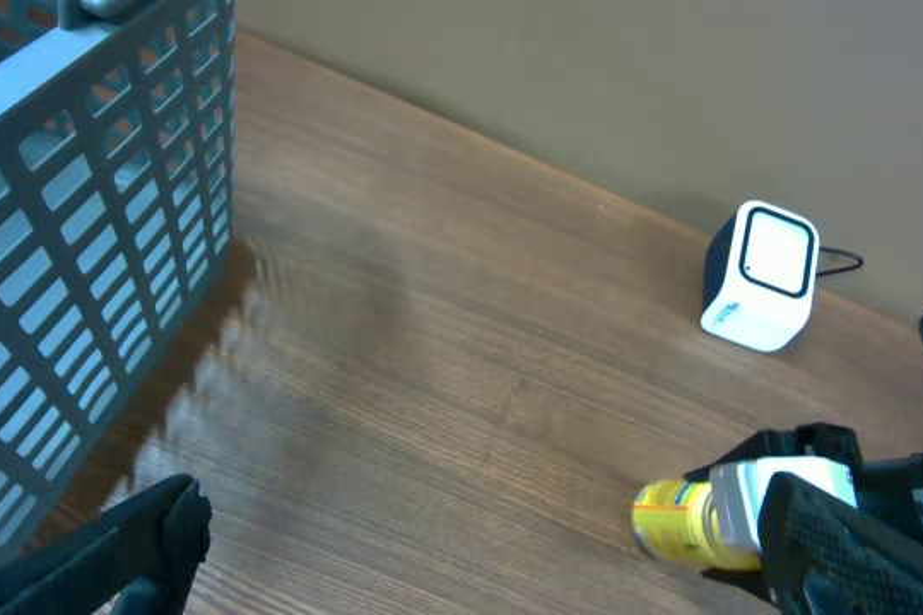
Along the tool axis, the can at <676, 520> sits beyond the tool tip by 19.5 cm.
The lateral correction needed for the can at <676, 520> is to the right.
